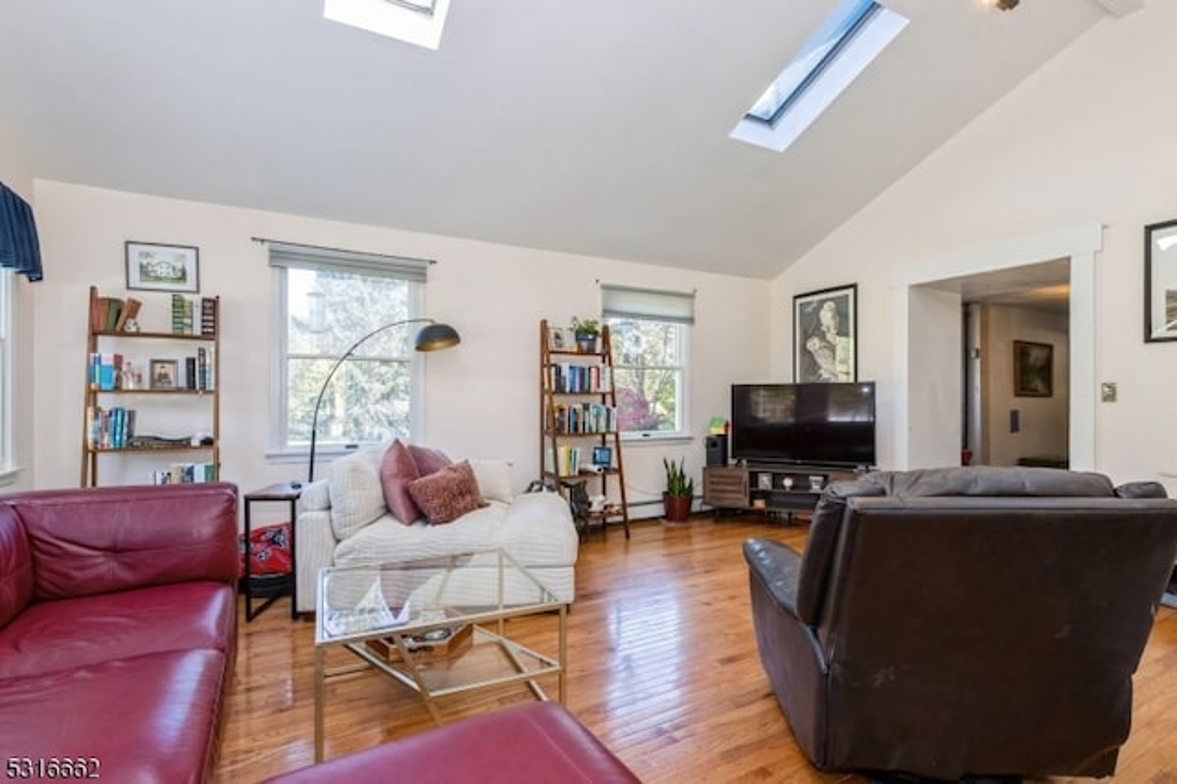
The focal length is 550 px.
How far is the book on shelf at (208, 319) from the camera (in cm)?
327.0
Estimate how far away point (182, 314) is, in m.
3.229
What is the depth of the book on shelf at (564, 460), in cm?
426.2
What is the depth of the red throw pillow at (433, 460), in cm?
336.1
